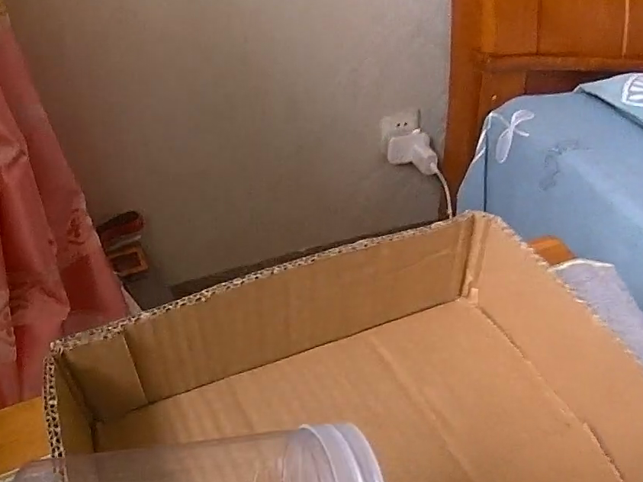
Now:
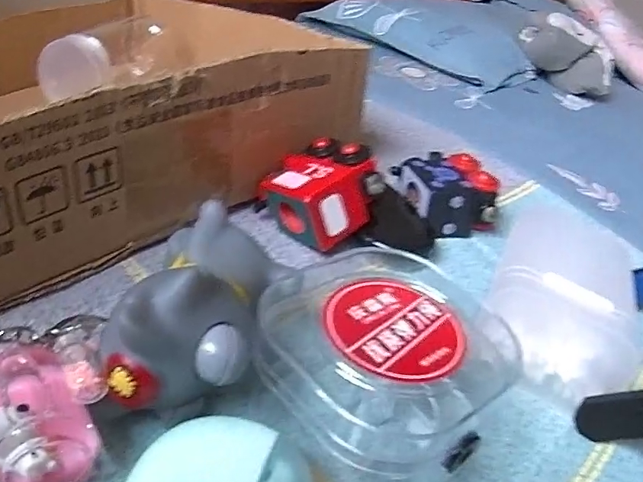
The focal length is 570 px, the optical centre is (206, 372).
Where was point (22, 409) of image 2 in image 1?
out of view
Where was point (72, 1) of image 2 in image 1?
[322, 39]
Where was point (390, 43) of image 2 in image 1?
out of view
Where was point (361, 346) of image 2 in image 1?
out of view
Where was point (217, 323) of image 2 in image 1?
out of view
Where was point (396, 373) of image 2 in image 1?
out of view
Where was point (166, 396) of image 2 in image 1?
out of view
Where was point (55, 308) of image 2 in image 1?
out of view
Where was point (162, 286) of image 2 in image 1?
out of view
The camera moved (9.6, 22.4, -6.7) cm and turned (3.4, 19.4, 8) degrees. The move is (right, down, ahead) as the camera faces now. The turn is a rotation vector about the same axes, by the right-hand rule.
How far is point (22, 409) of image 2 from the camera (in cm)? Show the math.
Same point in image 1: out of view, so can't triangulate
Depth ~ 15.6 cm
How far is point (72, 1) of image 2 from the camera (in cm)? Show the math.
Same point in image 1: (322, 39)
Lens distortion: too large to triangulate
Depth ~ 93.2 cm
